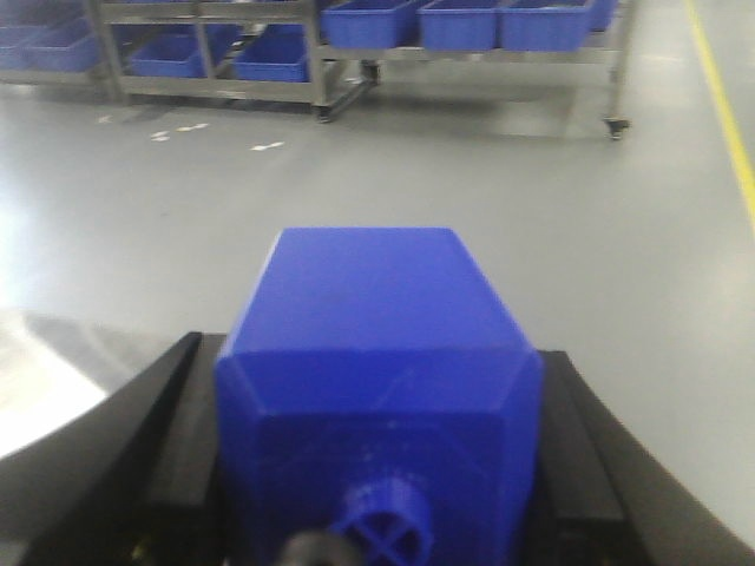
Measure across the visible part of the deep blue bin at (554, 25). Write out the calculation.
True size ≈ 34.8 cm
Edges: (500, 25), (590, 25)
Size in the image = 590 - 500 = 90 px
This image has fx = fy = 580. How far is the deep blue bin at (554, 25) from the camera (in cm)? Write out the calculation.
Distance from the camera = focal length · true size / size in the image = 580 · 34.8 / 90 = 224.3 cm
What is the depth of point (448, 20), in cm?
251.4
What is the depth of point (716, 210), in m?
2.01
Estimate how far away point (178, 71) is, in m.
3.36
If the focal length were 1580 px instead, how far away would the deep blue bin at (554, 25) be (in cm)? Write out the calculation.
Distance from the camera = focal length · true size / size in the image = 1580 · 34.8 / 90 = 610.9 cm
